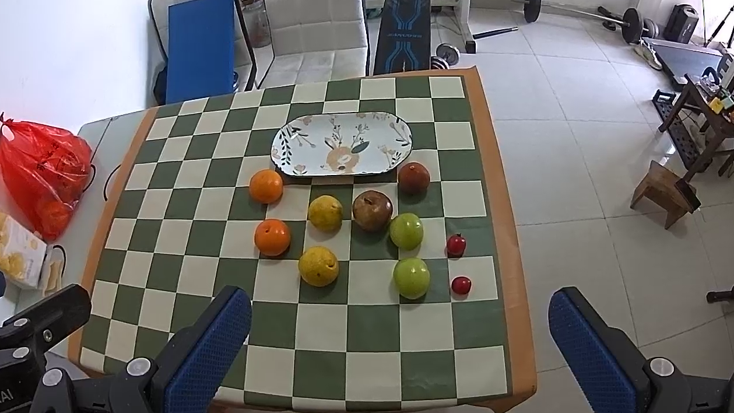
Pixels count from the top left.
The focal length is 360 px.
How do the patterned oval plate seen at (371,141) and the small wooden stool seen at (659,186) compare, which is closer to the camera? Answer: The patterned oval plate, I think.
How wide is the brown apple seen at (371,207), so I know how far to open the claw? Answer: It's about 6.2 cm across.
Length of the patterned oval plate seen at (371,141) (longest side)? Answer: 27.0 cm.
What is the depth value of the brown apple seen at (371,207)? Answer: The brown apple seen at (371,207) sits about 55.3 cm away.
